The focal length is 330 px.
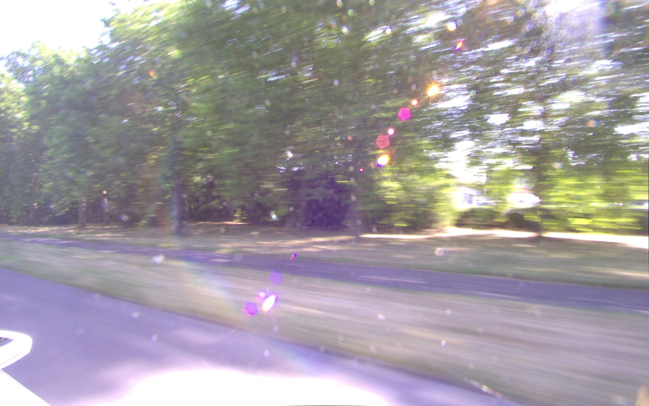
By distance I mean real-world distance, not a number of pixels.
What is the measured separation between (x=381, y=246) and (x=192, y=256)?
762 cm

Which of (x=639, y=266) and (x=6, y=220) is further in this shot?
(x=6, y=220)

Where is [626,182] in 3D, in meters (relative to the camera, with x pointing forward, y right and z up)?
(15.51, 14.09, 1.19)

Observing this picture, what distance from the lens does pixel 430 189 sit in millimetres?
23232

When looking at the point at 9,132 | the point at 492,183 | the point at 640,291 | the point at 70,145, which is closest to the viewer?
the point at 640,291

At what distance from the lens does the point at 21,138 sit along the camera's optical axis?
26.9 m

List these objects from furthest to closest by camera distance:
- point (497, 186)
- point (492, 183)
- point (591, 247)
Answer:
point (492, 183), point (497, 186), point (591, 247)

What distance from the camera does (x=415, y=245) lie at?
14.6m

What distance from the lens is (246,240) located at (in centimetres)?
1853

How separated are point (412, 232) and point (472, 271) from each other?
14.9 meters

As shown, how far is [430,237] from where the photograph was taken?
63.7ft

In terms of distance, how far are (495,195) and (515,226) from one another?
653 centimetres

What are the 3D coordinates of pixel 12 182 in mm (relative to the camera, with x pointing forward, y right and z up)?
(27485, -25866, 2094)

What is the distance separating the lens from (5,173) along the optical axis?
2761cm

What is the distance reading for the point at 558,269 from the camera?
28.3 feet

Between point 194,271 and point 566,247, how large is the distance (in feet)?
46.9

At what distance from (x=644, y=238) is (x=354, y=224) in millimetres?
18172

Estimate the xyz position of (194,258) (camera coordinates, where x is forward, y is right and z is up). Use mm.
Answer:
(11638, -4564, -1648)

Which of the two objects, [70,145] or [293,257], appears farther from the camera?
[70,145]

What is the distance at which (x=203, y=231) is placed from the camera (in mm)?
27448

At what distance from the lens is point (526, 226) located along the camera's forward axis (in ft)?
85.0

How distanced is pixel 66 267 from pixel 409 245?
11.9 m
